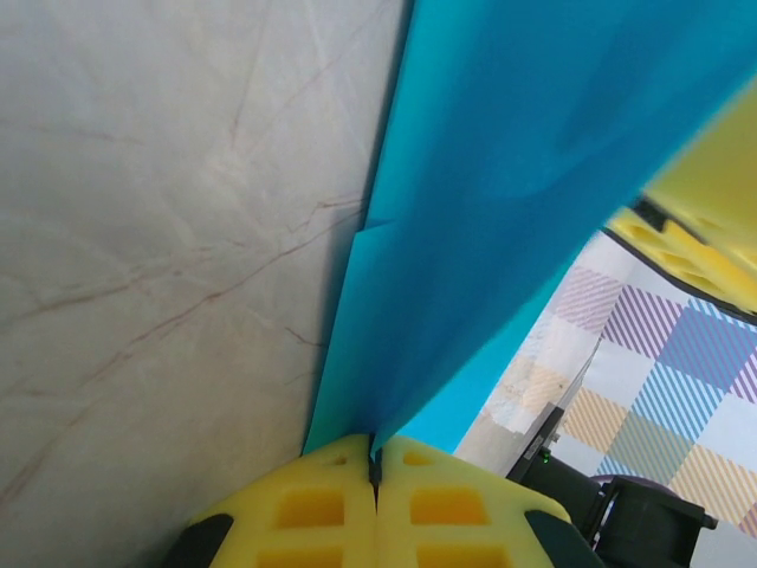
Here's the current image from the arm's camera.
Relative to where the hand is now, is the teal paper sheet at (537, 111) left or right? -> right
